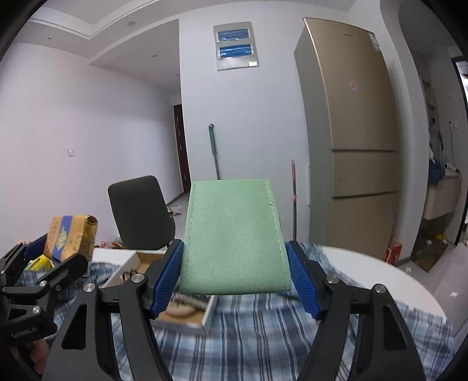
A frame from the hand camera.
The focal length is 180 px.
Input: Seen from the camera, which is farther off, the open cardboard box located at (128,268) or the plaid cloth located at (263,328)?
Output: the open cardboard box
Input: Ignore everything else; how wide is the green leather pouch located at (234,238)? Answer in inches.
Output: 2.7 in
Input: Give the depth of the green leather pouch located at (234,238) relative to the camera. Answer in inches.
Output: 4.8 in
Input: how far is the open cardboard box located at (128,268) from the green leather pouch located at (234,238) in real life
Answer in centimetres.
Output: 39.6 cm
